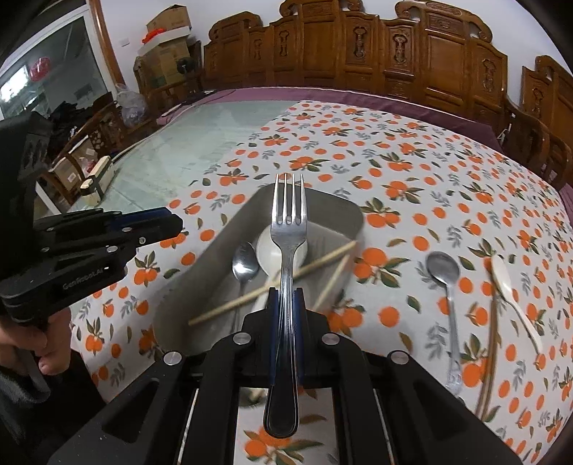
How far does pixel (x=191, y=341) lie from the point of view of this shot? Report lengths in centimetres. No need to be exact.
19
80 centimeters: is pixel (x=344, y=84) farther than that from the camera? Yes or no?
Yes.
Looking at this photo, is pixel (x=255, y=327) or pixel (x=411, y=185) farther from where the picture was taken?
pixel (x=411, y=185)
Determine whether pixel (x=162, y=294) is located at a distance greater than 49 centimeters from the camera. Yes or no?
No.
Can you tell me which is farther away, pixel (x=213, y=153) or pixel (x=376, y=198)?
pixel (x=213, y=153)
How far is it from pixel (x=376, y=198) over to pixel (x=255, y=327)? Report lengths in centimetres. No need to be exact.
26
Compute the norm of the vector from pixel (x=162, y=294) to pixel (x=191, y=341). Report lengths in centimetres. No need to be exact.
8
